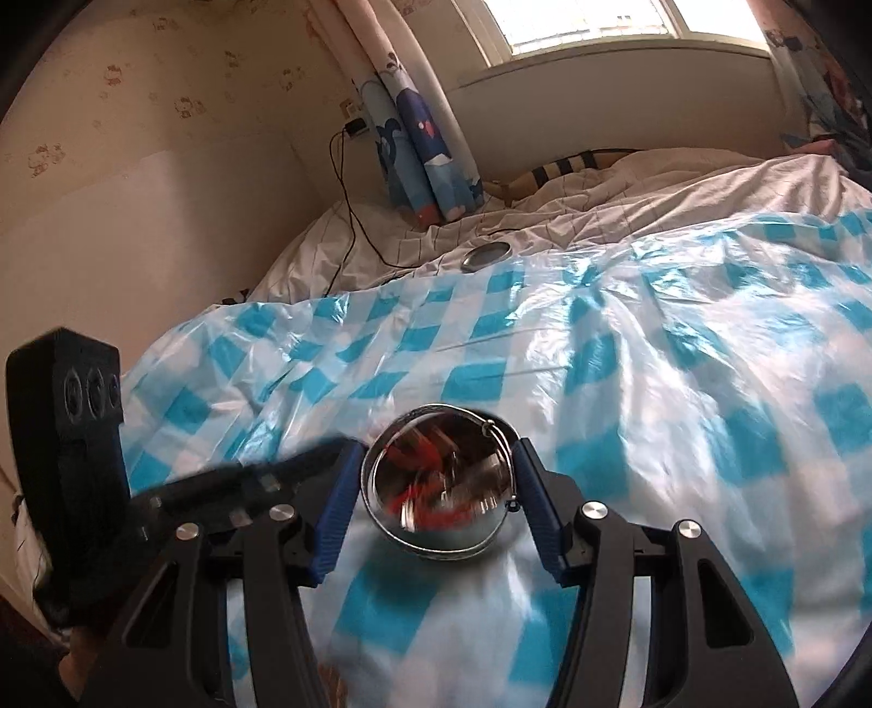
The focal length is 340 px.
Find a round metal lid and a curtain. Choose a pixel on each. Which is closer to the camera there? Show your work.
Round metal lid: at (484, 254), depth ≈ 62.3 cm
Curtain: at (419, 152), depth ≈ 70.7 cm
Comparison: 62.3 < 70.7
Closer: round metal lid
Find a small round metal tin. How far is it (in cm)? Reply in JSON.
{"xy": [441, 539], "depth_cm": 16.3}
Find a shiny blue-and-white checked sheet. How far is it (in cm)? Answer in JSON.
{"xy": [627, 382], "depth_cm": 22.0}
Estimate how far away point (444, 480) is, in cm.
18.6
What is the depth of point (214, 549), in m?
0.062
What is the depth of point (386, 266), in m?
0.756
